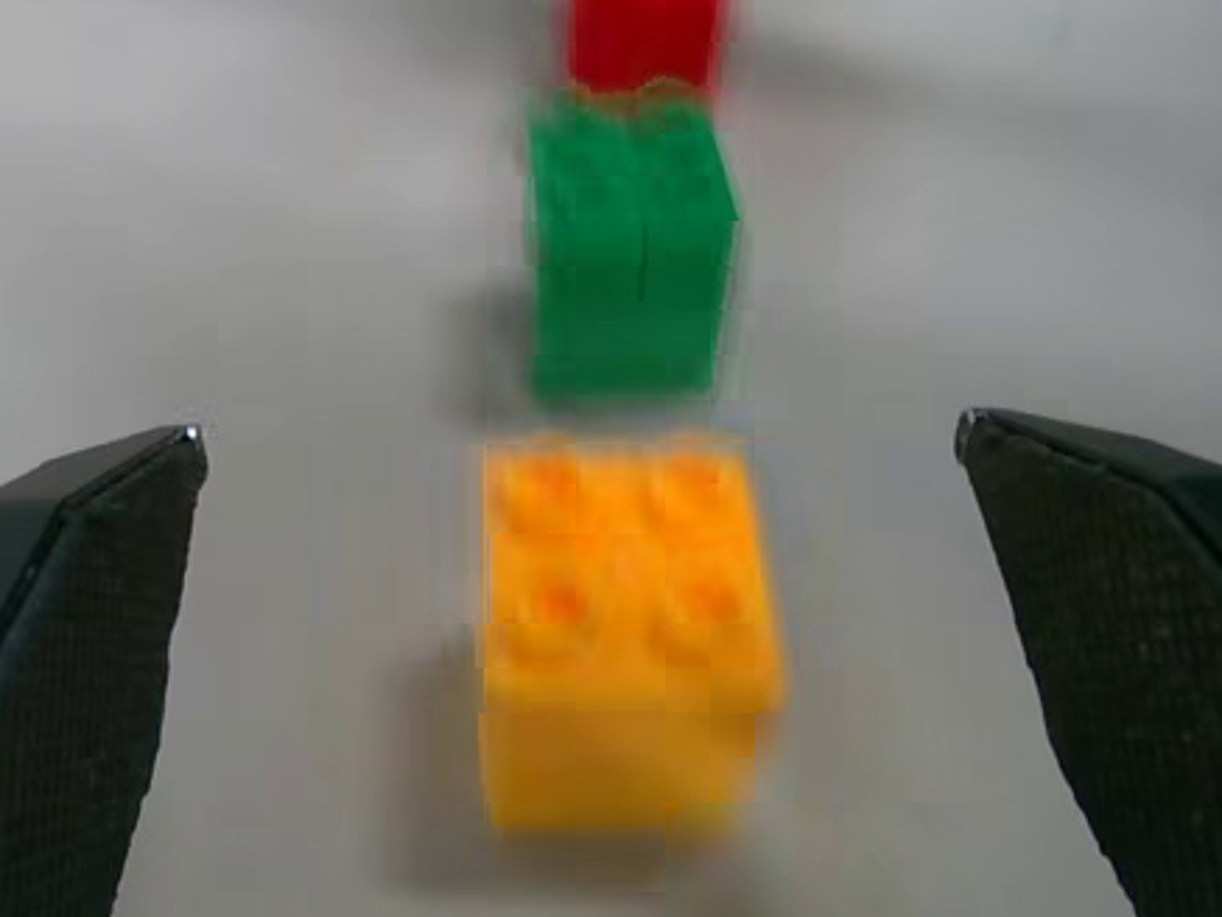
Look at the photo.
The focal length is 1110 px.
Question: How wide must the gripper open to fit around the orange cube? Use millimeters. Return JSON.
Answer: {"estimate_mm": 30}

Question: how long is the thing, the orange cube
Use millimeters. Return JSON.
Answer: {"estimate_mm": 45}

